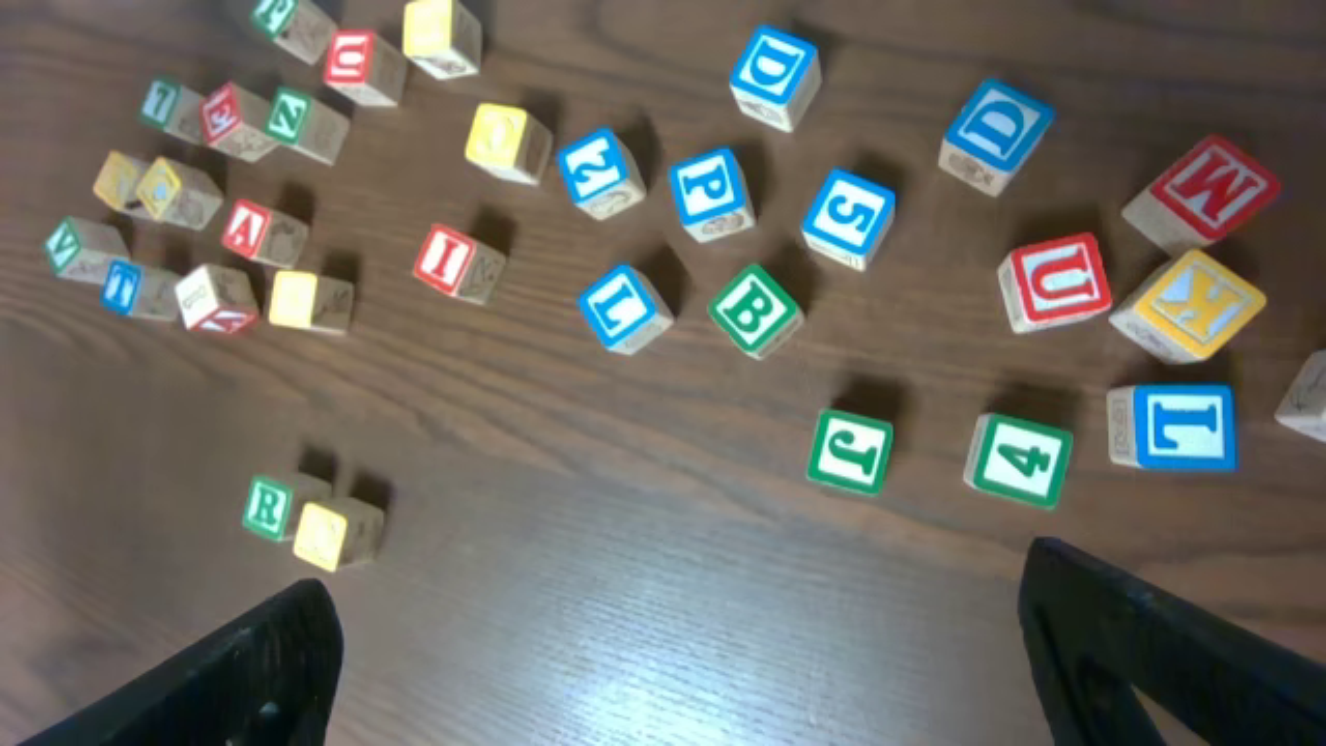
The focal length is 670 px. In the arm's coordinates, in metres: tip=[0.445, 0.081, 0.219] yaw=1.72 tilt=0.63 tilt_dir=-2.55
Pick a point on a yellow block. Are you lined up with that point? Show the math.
Yellow block: pixel (500, 121)
Going straight down, the gripper lands at: (805, 508)
Error right in the picture ≈ -0.143 m
Error up in the picture ≈ 0.191 m
Picture right, in the arm's axes = (cos(yaw), sin(yaw)) = (cos(1.72), sin(1.72)) = (-0.149, 0.989)
Picture up, in the arm's axes = (-sin(yaw), cos(yaw)) = (-0.989, -0.149)
Move = error right × picture right + error up × picture up = -0.143 × (-0.149, 0.989) + 0.191 × (-0.989, -0.149) = (-0.168, -0.170) m
Target = tip + move = (0.445, 0.081) + (-0.168, -0.170) = (0.277, -0.089) m
Distance to move = √((-0.168)² + (-0.170)²) = 0.239 m
Lined up (within 0.02 m)? 0.239 ≥ 0.02, so no
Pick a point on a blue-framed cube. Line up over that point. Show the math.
Blue-framed cube: pixel (850, 218)
Going straight down, the gripper lands at: (805, 508)
Error right in the picture ≈ 0.025 m
Error up in the picture ≈ 0.123 m
Picture right, in the arm's axes = (cos(yaw), sin(yaw)) = (cos(1.72), sin(1.72)) = (-0.149, 0.989)
Picture up, in the arm's axes = (-sin(yaw), cos(yaw)) = (-0.989, -0.149)
Move = error right × picture right + error up × picture up = 0.025 × (-0.149, 0.989) + 0.123 × (-0.989, -0.149) = (-0.125, 0.006) m
Target = tip + move = (0.445, 0.081) + (-0.125, 0.006) = (0.320, 0.087) m
Distance to move = √((-0.125)² + 0.006²) = 0.125 m
Lined up before the move (within 0.02 m)? 0.125 ≥ 0.02, so no
